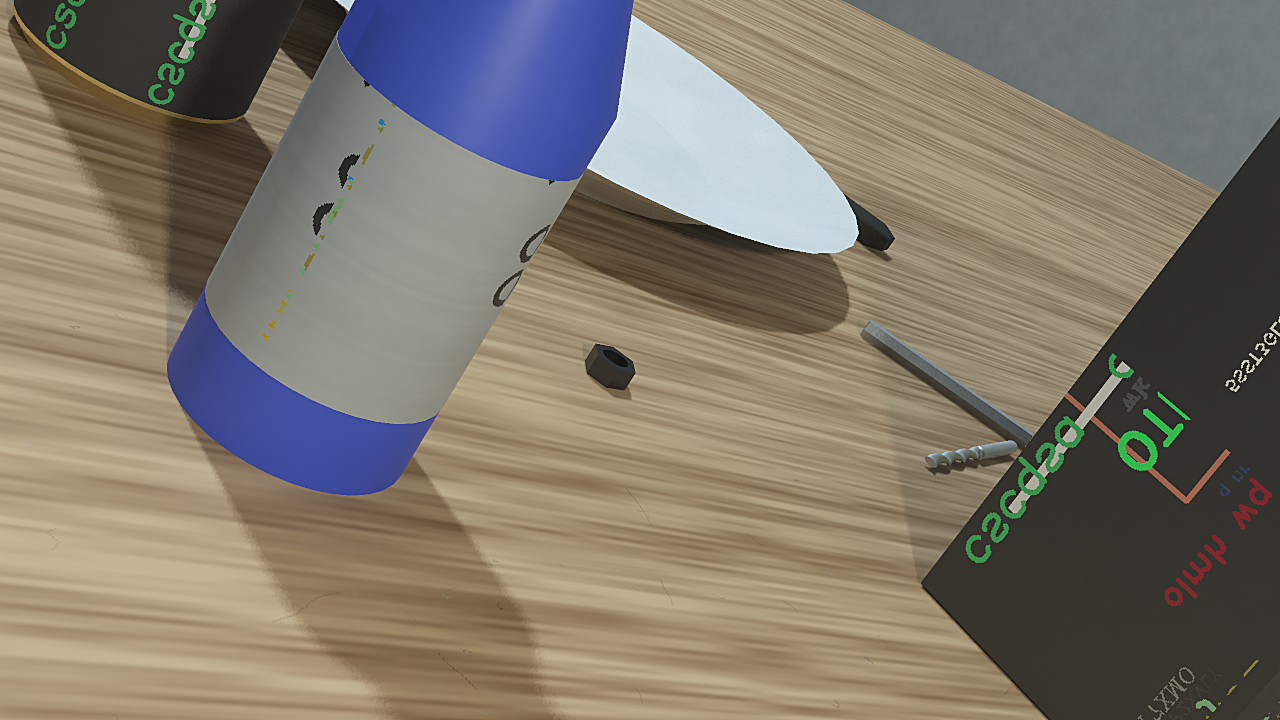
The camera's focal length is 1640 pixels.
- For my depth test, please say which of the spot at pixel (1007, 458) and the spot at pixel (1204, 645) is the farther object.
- The spot at pixel (1007, 458).
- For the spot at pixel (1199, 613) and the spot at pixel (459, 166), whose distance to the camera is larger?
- The spot at pixel (1199, 613).
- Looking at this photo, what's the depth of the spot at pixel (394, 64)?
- 9.2 inches.
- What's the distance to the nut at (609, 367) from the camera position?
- 14.0 inches.
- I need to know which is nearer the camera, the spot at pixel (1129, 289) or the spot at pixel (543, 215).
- The spot at pixel (543, 215).
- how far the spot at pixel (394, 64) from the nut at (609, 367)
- 5.2 inches.
